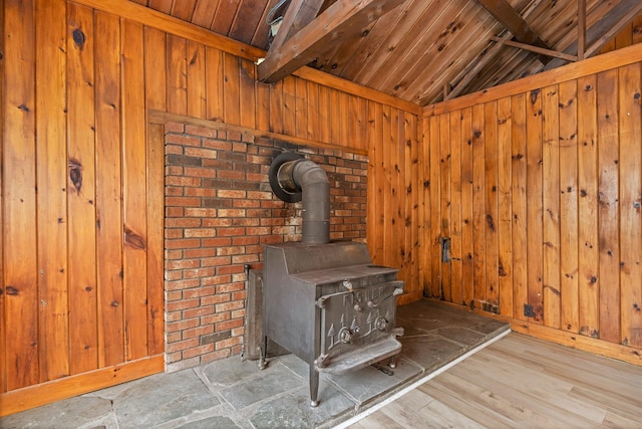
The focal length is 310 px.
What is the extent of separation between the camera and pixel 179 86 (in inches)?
84.6

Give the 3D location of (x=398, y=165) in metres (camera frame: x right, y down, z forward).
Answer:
(0.91, -0.57, 3.58)

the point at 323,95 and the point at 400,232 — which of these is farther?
the point at 400,232

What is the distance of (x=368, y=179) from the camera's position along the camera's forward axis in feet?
10.7

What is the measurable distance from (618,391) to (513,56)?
3140mm

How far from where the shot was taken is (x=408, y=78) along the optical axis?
333cm

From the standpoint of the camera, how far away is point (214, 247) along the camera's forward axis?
225cm

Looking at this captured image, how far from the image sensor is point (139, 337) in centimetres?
204

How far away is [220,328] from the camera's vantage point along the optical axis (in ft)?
7.50

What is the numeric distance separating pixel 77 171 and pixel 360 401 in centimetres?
218

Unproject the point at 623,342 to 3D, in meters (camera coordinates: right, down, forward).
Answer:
(2.41, 1.02, 2.45)

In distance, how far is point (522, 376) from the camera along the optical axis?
2201mm

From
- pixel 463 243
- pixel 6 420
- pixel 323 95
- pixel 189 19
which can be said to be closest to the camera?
pixel 6 420

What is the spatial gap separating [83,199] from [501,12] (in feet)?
11.8

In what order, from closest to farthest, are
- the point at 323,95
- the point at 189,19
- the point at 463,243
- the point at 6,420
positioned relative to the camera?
the point at 6,420, the point at 189,19, the point at 323,95, the point at 463,243

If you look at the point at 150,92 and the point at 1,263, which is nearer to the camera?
the point at 1,263

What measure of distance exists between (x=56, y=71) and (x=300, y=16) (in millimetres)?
1521

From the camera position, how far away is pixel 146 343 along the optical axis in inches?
81.4

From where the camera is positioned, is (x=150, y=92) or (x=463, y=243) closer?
(x=150, y=92)

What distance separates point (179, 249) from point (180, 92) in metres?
1.10

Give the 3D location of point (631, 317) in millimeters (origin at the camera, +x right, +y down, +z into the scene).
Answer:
(2457, 818, 2424)

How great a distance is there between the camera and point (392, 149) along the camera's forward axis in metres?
3.52

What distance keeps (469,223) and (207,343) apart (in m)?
2.89
